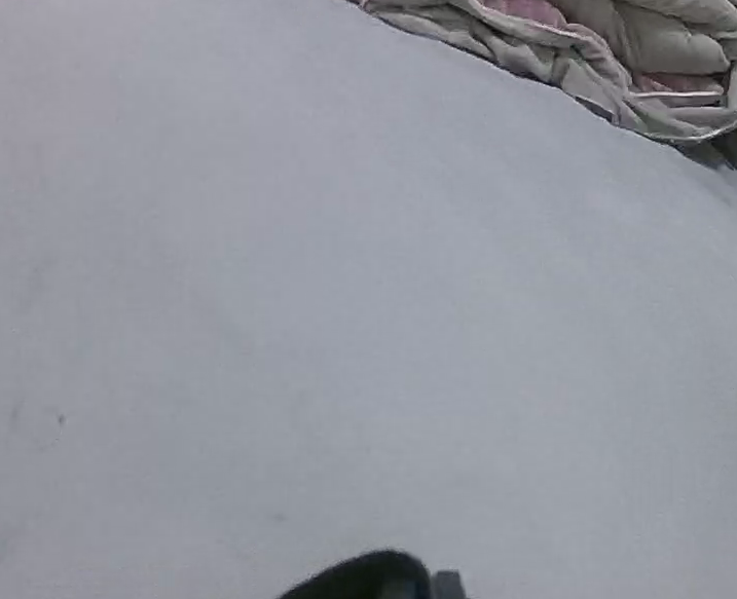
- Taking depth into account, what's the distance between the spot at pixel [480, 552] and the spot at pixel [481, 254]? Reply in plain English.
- About 6.8 in.
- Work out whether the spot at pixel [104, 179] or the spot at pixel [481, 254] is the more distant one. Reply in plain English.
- The spot at pixel [481, 254], it's more distant.
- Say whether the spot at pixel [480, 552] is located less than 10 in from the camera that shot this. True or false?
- true
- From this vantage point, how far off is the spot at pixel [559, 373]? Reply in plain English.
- Around 10.9 in.
